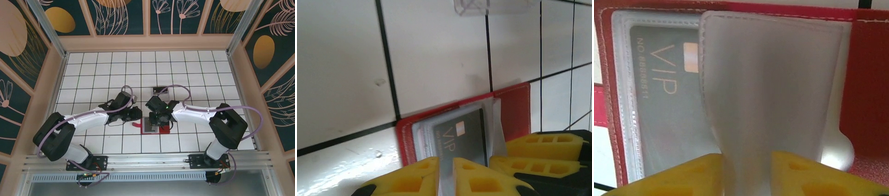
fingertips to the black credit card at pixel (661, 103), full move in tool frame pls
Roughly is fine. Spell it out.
Left by thirty-three millimetres, then up by eight millimetres, then forward by twenty-five millimetres.

